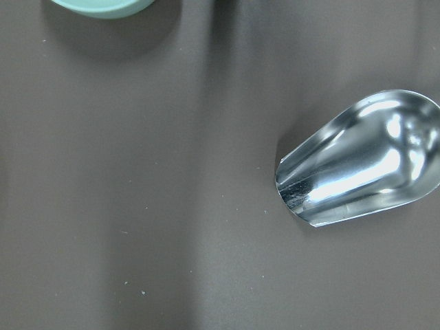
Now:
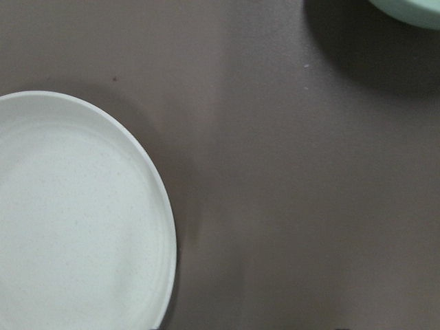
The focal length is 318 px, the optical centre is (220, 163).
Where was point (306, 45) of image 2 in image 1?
[42, 23]
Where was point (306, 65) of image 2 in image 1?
[43, 37]
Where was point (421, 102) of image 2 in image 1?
[114, 61]
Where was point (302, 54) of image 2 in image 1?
[40, 29]
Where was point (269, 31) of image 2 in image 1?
[17, 13]
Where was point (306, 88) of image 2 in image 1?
[43, 52]
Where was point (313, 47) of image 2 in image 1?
[47, 25]
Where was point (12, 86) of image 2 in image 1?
out of view
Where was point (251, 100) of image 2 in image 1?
[8, 60]
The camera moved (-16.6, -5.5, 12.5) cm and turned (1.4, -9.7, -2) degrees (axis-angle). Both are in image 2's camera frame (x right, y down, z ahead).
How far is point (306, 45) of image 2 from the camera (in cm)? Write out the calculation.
In image 1: (42, 23)
Lens distortion: small
Corrected for the turn = (42, 23) rotated by (-1.4, 9.7, 2) degrees = (113, 37)
Disparity in x = 113 - 306 = -193 px
Pixels from centre = 113 - 220 = -107 px
Depth = (focal length * move right - pixels from centre * move ahead) / disparity = (318 * (-16.6) - (-107) * 12.5) / (-193) = (-5278.8 - (-1337.5)) / (-193) = -3941.3 / (-193) = 20.4 cm
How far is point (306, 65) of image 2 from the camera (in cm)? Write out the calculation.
In image 1: (43, 37)
Lens distortion: small
Corrected for the turn = (43, 37) rotated by (-1.4, 9.7, 2) degrees = (113, 50)
Disparity in x = 113 - 306 = -193 px
Pixels from centre = 113 - 220 = -107 px
Depth = (focal length * move right - pixels from centre * move ahead) / disparity = (318 * (-16.6) - (-107) * 12.5) / (-193) = (-5278.8 - (-1337.5)) / (-193) = -3941.3 / (-193) = 20.4 cm
